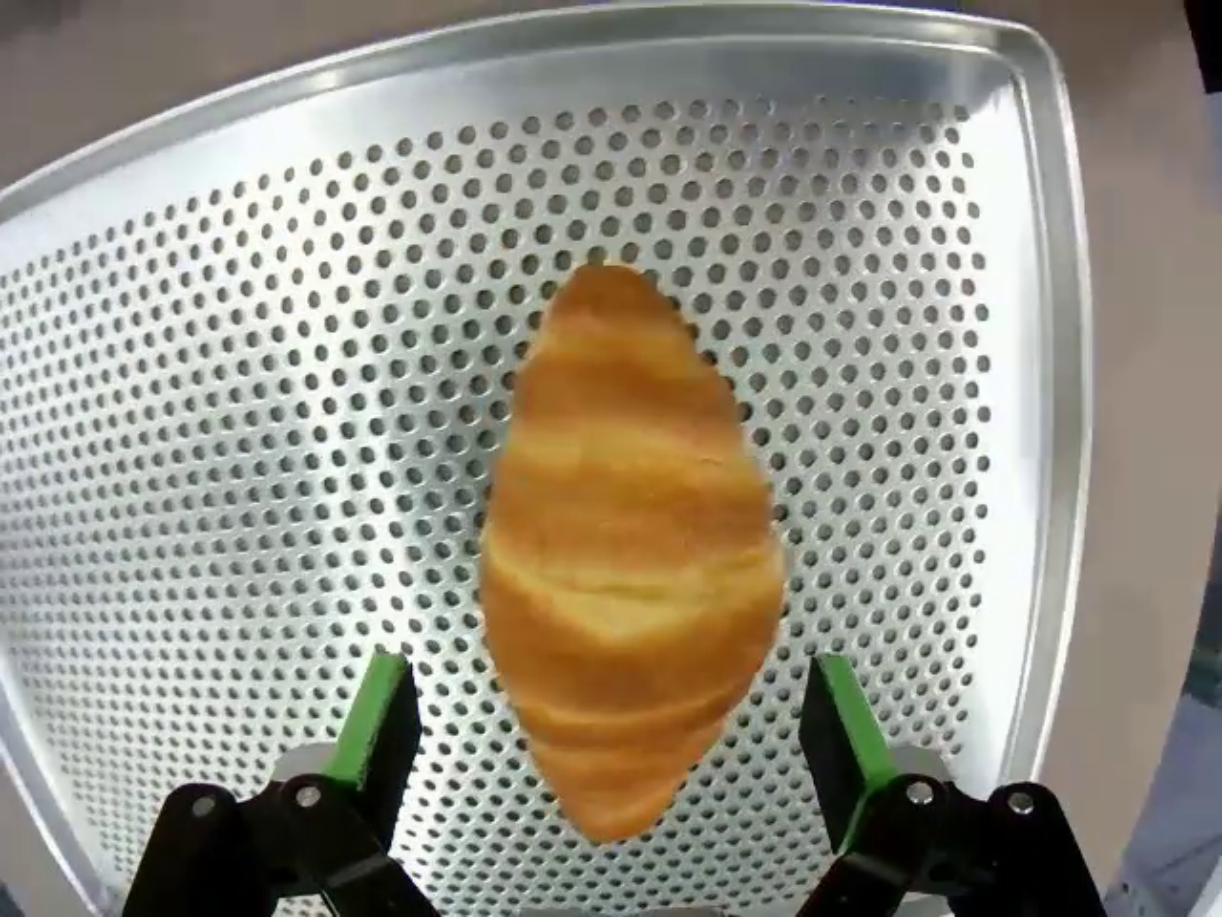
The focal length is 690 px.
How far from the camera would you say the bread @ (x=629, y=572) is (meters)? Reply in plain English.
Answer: The camera sees the bread @ (x=629, y=572) at a depth of 0.130 meters.
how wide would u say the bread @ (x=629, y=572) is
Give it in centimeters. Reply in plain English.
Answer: The bread @ (x=629, y=572) is approximately 6.3 centimeters in width.
